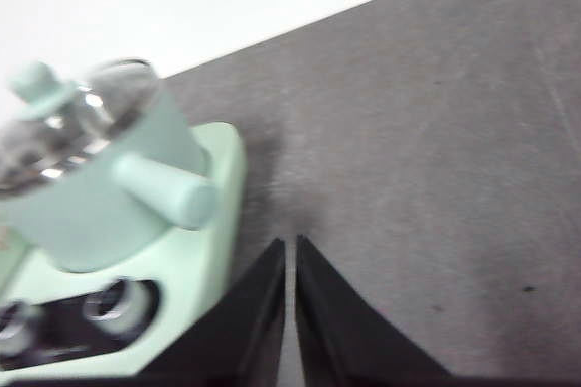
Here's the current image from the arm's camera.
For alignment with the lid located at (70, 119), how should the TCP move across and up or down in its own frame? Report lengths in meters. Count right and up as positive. (-0.157, -0.030)
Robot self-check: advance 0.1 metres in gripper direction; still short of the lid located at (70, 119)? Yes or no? Yes
